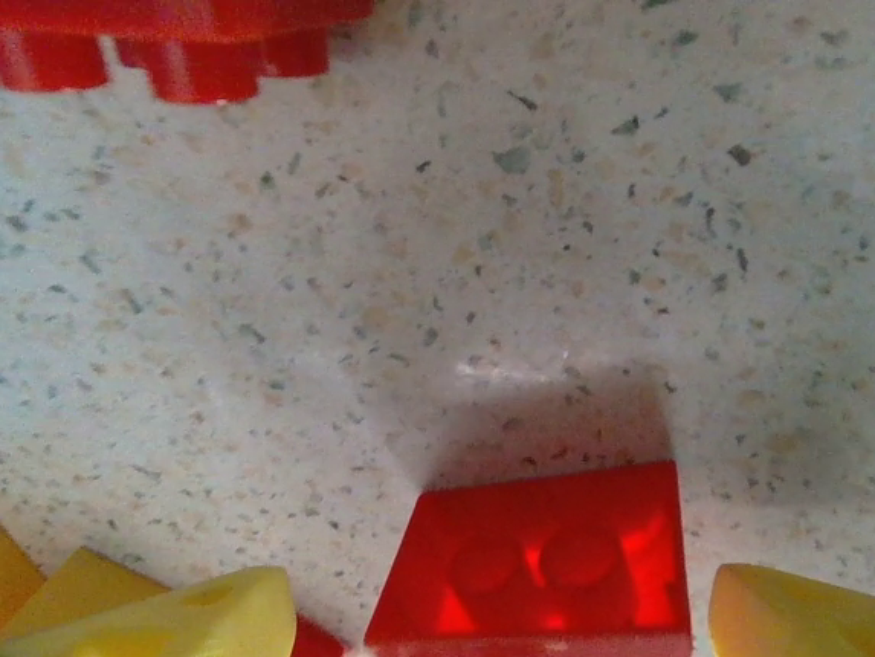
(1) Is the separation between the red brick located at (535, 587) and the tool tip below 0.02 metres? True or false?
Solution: true
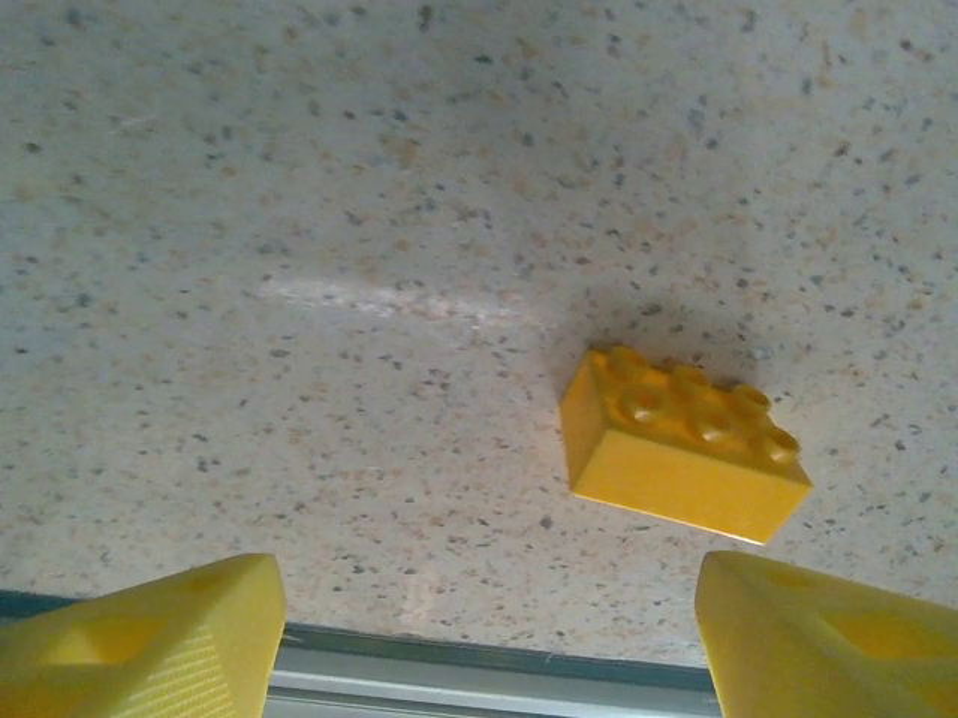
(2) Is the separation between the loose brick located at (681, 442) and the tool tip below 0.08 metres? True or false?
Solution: true
